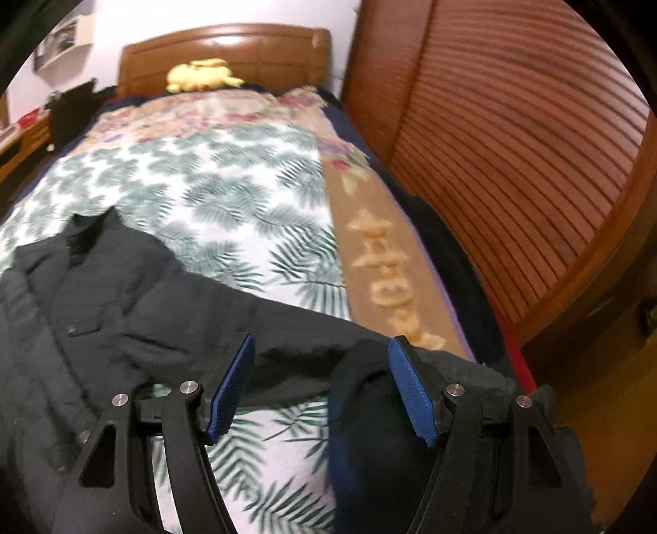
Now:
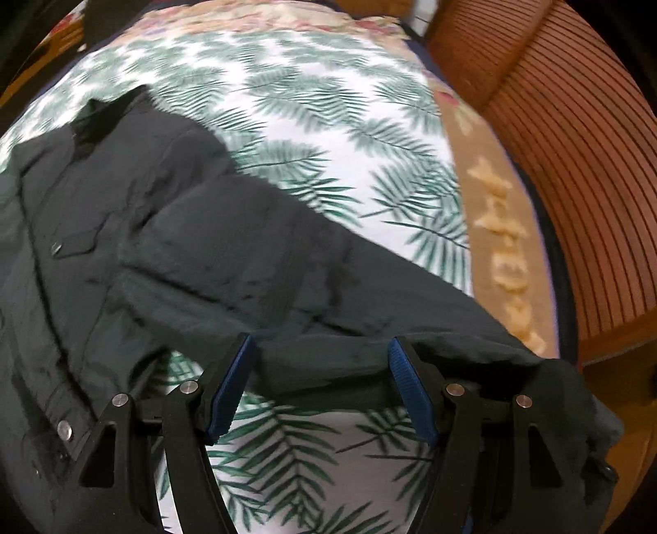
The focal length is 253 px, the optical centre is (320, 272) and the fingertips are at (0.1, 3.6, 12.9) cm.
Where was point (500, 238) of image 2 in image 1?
[377, 270]
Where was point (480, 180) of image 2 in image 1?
[359, 229]
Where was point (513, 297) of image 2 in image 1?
[395, 311]
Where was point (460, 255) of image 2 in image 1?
[337, 293]
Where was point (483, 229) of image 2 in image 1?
[360, 267]
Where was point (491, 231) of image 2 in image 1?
[367, 266]
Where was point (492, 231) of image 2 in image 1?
[369, 266]
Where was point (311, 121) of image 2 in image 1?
[230, 221]
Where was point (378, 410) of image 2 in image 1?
[286, 407]
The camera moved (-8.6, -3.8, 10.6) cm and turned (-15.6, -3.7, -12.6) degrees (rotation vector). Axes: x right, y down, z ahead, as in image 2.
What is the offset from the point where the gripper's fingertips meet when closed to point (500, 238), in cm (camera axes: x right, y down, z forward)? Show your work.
Match in image 1: (377, 270)
Lens distortion: too large to triangulate
Depth ≈ 22.3 cm
Right of the camera ≈ 19.6 cm
Down from the camera ≈ -3.6 cm
Offset = (right, down, depth) - fingertips = (19.6, -3.6, 22.3) - (0.1, 3.6, 12.9) = (19.5, -7.2, 9.4) cm
Would the fingertips close on that exact spot? no
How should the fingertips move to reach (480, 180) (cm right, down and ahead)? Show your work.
Match in image 1: (359, 229)
Lens distortion: too large to triangulate
Depth ≈ 24.7 cm
Right of the camera ≈ 19.4 cm
Down from the camera ≈ -11.1 cm
Offset = (right, down, depth) - fingertips = (19.4, -11.1, 24.7) - (0.1, 3.6, 12.9) = (19.3, -14.7, 11.8) cm
Would the fingertips close on that exact spot? no
